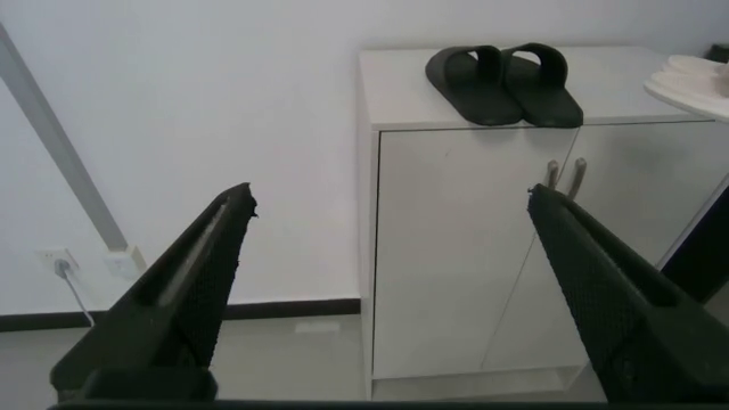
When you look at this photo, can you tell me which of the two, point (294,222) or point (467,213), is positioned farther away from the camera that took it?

point (294,222)

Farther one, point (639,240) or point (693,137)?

point (639,240)

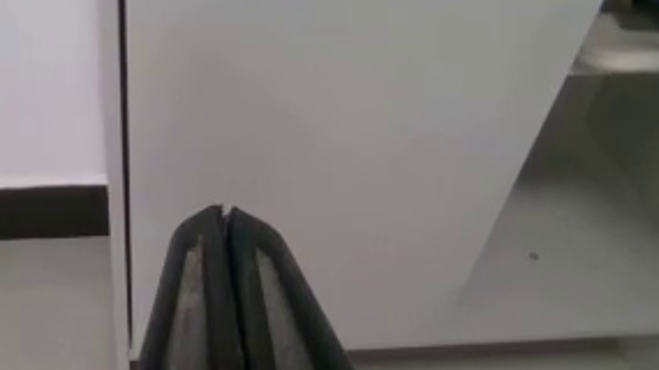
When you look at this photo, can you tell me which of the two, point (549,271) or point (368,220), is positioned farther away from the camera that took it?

point (549,271)

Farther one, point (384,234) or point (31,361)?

point (31,361)

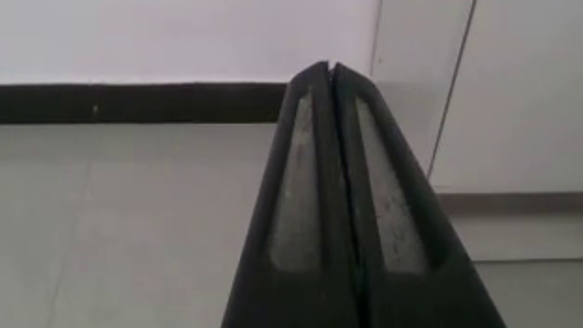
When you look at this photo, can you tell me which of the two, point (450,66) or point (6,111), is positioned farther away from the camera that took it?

point (6,111)

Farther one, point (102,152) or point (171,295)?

point (102,152)

